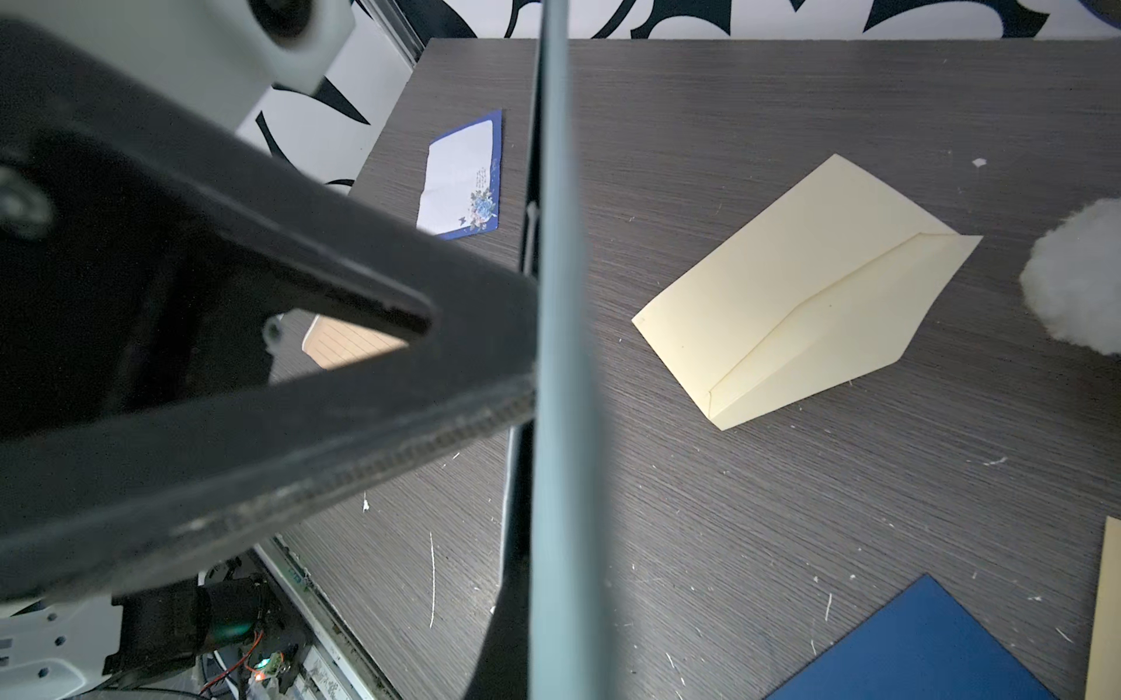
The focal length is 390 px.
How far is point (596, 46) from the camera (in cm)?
49.3
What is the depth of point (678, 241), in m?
0.376
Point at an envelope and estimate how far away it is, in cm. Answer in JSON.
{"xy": [800, 307], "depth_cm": 31.4}
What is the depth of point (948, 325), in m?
0.275
